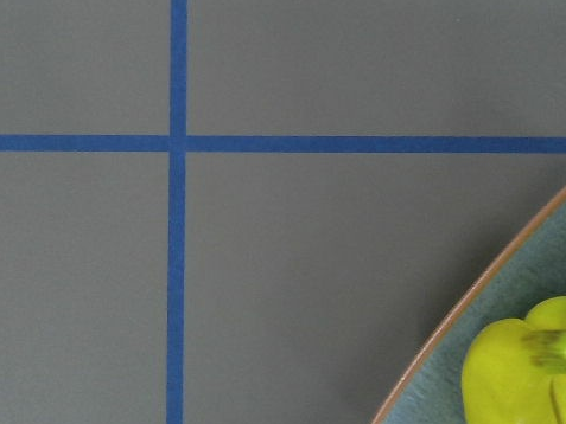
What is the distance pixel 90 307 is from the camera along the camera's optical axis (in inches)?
13.09

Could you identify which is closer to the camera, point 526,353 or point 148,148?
point 526,353

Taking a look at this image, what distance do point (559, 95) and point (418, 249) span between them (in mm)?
127

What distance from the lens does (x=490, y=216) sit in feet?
1.101

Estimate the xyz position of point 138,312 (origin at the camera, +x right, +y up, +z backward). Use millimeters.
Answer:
(-87, -60, -334)

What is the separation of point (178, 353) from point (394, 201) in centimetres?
15.9

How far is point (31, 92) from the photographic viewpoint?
32.1 centimetres

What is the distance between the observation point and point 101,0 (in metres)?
0.318

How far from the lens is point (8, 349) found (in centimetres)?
33.3

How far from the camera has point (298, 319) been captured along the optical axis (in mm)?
337

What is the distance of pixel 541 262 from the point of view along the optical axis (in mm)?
287

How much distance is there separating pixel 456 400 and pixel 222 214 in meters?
0.164

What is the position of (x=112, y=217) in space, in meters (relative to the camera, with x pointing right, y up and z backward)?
(-0.102, -0.003, -0.329)

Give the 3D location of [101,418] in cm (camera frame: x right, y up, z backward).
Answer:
(-11.0, -12.5, -33.8)

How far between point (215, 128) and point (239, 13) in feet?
0.228

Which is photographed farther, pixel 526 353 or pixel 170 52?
pixel 170 52

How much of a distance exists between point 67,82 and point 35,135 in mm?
37

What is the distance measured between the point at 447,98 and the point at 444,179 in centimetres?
4.9

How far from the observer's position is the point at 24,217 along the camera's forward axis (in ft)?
1.073

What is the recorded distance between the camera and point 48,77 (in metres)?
0.321

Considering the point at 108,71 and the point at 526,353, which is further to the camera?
the point at 108,71
